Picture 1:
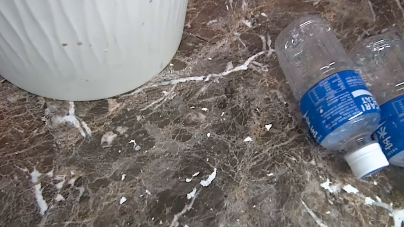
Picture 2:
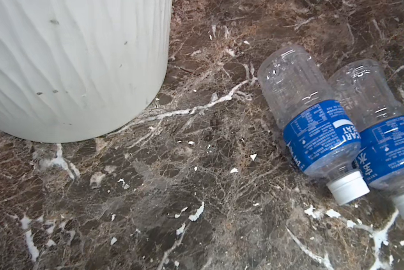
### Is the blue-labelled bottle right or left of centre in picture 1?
right

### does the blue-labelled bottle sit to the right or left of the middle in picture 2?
right

